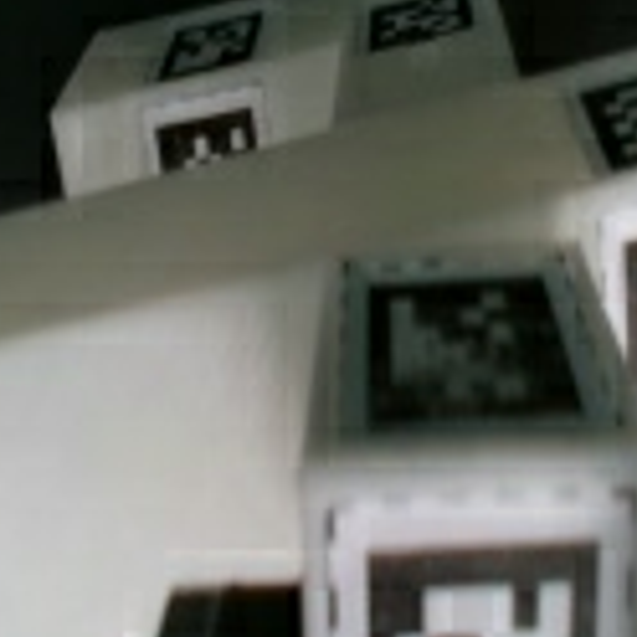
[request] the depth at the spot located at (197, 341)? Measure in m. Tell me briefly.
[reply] Roughly 0.103 m.
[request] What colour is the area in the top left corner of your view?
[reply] The top left corner is black or very dark.
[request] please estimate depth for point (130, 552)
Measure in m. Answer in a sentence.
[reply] Its depth is about 0.110 m.
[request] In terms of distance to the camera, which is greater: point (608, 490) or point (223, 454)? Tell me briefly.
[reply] Looks like point (223, 454).
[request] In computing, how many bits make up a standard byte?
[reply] Eight bits
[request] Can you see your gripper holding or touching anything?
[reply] No, I can't see my gripper holding or touching anything in this view.
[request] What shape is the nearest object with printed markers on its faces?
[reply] Box-shaped, like a cube
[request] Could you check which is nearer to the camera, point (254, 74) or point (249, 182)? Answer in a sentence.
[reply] Point (249, 182) is the nearer one.
